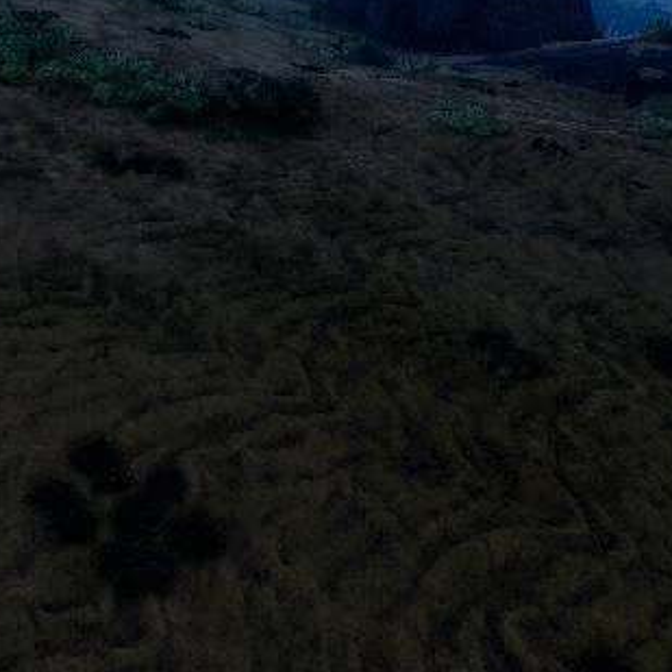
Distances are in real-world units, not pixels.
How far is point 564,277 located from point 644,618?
122 inches

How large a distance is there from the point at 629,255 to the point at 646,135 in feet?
11.6

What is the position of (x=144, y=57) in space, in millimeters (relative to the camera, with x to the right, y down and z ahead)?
(-2730, -4007, 9636)

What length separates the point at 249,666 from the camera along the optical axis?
2376mm

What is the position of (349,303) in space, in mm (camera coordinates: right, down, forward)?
(93, -233, 4474)

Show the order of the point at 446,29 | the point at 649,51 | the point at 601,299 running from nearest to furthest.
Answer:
the point at 601,299 → the point at 649,51 → the point at 446,29

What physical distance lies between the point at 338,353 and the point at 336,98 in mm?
5643

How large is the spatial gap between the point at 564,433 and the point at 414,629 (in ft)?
5.11

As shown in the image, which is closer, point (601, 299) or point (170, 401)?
point (170, 401)

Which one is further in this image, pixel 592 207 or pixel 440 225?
pixel 592 207

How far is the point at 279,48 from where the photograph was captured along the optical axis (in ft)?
42.6

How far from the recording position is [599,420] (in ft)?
12.7

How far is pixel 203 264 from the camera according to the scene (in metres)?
4.52

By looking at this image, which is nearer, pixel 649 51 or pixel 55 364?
pixel 55 364

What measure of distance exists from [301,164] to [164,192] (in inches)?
66.9

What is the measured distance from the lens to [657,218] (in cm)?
662

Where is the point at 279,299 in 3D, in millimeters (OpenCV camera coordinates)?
(-338, -254, 4349)

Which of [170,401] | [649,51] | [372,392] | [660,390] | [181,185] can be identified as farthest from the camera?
[649,51]

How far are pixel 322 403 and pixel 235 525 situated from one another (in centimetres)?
89

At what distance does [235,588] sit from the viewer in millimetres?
2573

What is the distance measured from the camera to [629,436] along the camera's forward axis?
3834 mm

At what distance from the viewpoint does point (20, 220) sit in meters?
4.52

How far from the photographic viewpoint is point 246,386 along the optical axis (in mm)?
3551
